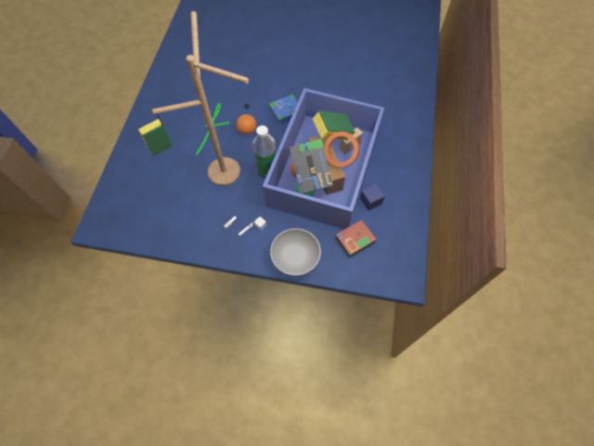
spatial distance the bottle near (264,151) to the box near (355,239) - 0.36 m
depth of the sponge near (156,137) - 1.07 m
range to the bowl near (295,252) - 1.23 m
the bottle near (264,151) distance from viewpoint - 1.22 m
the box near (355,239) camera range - 1.22 m
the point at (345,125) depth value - 1.30 m
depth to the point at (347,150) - 1.37 m
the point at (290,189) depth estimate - 1.33 m
